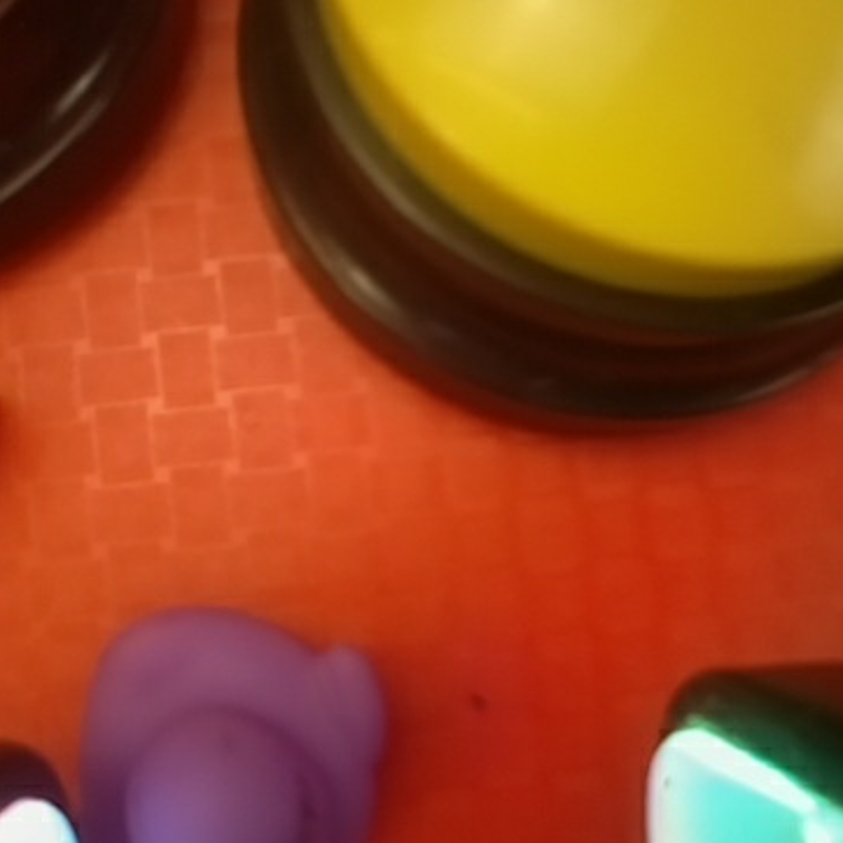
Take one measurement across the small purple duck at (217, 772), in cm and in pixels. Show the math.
True size ≈ 3.1 cm
Opposite edges: (85, 731), (371, 821)
Size in pixels = √((371 − 85)² + (821 − 731)²) = 300 px
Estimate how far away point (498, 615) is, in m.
0.091
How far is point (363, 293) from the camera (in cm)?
8.3
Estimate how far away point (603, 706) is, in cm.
9.1
